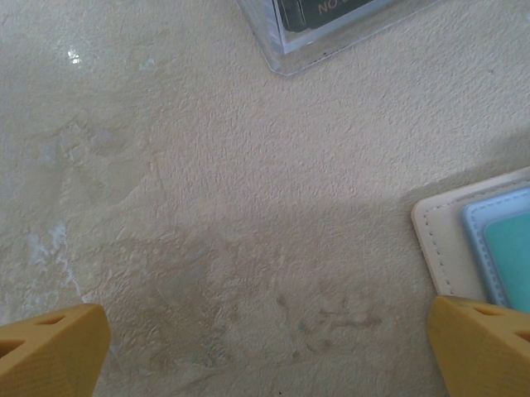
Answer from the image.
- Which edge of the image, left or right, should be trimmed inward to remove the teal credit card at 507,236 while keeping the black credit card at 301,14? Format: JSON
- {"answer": "right"}
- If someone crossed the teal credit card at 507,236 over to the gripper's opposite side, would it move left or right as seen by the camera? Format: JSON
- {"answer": "left"}
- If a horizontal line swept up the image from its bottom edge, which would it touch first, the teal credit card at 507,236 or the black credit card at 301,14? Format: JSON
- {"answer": "the teal credit card"}
